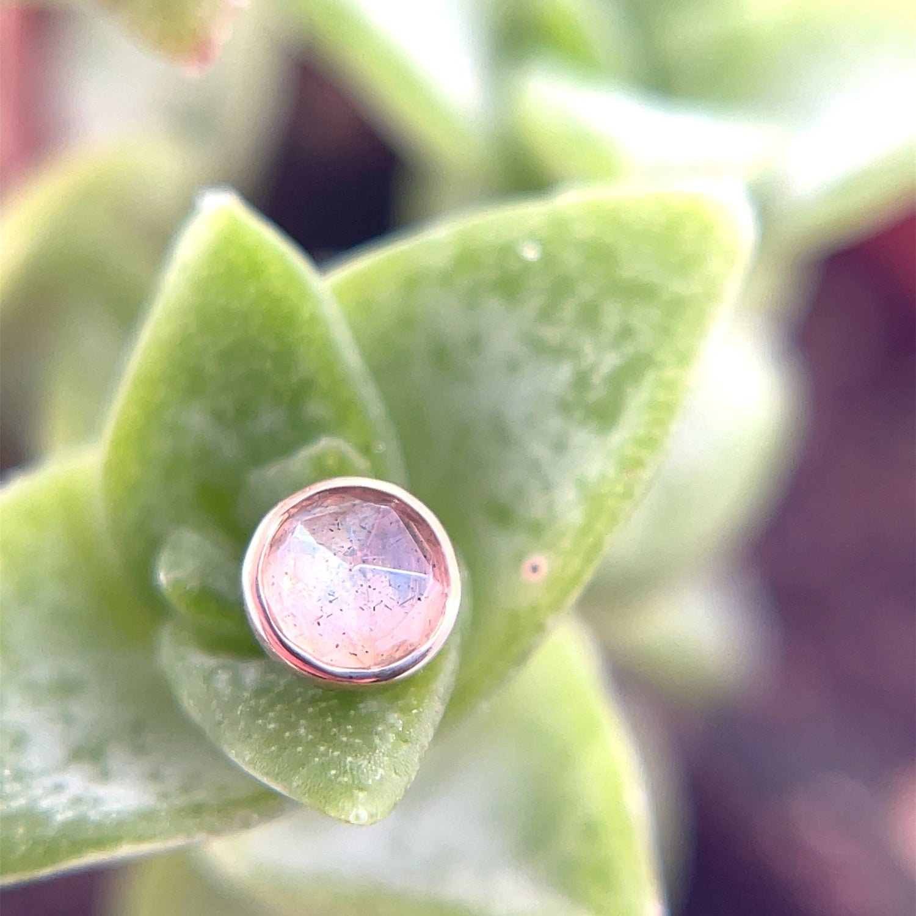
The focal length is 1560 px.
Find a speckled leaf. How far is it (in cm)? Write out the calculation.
Pixel: (541, 378)
Edges: (461, 705), (607, 192)
Apparent size = √((607 - 461)² + (705 - 192)²) = 533 px
True size ≈ 1.3 cm
Distance from the camera = focal length × true size / apparent size = 1560 × 1.3 / 533 = 3.8 cm
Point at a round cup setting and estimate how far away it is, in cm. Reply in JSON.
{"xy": [352, 582], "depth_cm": 3.3}
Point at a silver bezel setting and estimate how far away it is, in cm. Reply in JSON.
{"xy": [295, 651], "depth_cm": 3.3}
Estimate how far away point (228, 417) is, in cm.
4.0
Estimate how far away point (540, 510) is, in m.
0.039
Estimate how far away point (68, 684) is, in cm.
3.9
